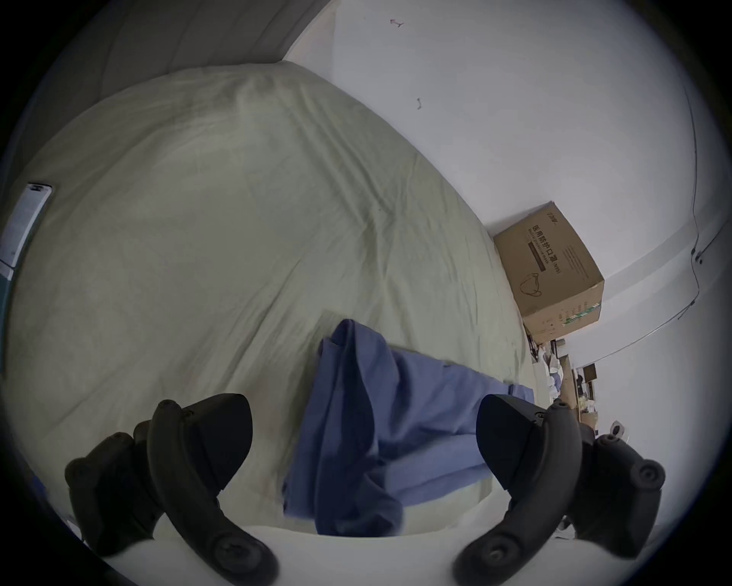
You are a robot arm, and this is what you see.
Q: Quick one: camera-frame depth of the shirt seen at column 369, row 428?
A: I'd estimate 13.6 centimeters.
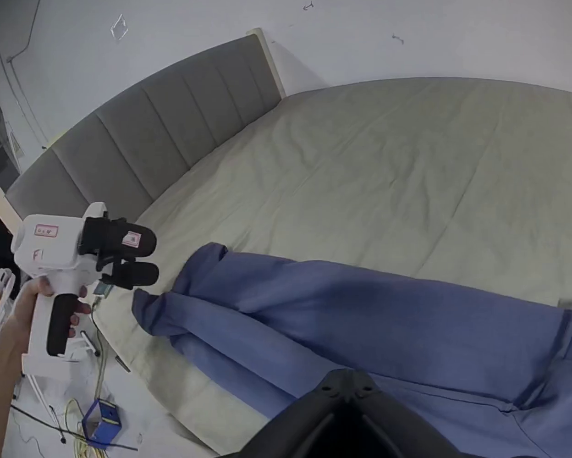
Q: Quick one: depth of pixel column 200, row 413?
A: I'd estimate 22.0 centimeters.
